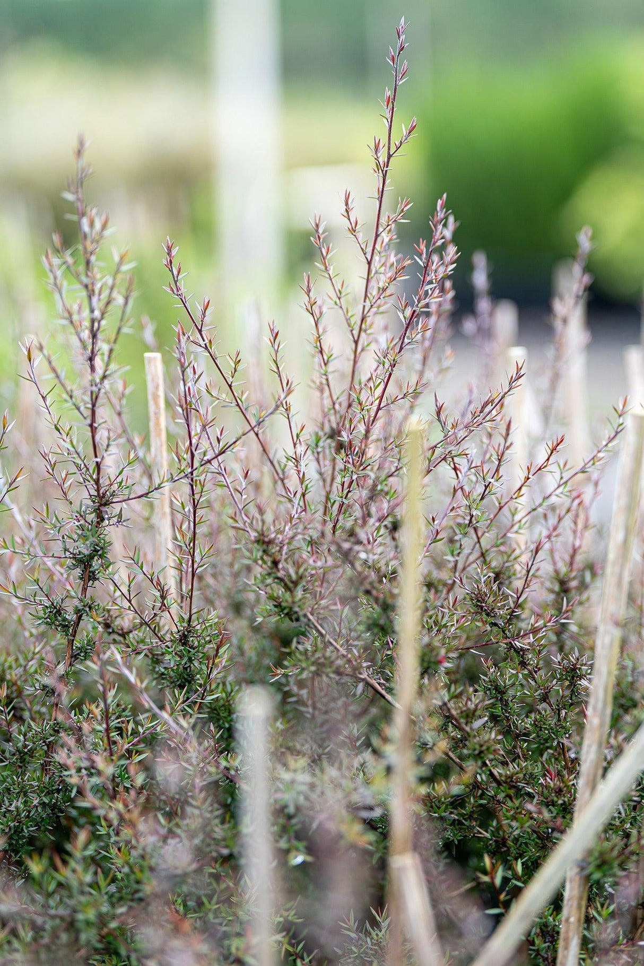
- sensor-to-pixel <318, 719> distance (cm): 80.7
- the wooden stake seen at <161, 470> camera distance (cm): 80.9
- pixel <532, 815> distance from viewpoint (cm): 73.9
